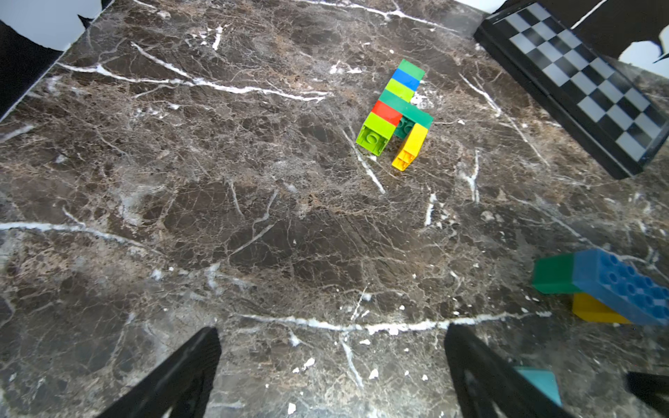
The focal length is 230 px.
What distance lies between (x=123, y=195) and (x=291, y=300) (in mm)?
175

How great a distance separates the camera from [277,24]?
0.318m

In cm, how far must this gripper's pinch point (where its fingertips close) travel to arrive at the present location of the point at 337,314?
11.9

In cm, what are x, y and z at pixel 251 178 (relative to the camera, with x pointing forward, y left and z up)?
(23.7, 7.8, 2.3)

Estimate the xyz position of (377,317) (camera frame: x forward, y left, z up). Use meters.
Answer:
(0.211, -0.044, -0.097)

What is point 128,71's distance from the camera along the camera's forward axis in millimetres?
256

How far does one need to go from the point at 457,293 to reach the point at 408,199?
10.0 centimetres

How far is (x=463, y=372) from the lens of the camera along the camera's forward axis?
84 mm

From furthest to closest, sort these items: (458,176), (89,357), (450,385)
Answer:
(458,176), (450,385), (89,357)

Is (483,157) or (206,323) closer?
(206,323)

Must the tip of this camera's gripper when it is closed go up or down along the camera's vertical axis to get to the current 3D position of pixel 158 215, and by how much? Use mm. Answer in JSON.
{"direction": "up", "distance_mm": 40}

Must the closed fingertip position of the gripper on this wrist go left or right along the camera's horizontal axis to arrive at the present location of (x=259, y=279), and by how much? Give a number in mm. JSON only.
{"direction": "left", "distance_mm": 61}

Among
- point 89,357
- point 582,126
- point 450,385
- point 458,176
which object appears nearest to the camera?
point 89,357

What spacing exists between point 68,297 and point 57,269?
25mm

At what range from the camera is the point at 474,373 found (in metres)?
0.078

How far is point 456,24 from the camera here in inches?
15.19

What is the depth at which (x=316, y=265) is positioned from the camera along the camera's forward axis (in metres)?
0.218

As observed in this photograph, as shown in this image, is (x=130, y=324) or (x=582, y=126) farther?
(x=582, y=126)

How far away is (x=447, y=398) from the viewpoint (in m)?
0.198

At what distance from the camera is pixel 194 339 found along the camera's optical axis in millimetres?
83

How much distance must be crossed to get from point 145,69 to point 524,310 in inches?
18.48

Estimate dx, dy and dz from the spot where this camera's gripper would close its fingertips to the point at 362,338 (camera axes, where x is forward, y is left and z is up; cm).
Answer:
(10.8, -3.0, -5.9)

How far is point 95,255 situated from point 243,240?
0.115 m

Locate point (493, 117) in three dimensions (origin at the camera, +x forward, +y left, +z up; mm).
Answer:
(325, -229, 111)

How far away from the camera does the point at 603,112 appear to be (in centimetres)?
32.0

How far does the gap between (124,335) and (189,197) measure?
111 mm

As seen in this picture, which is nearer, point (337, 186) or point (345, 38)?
point (337, 186)
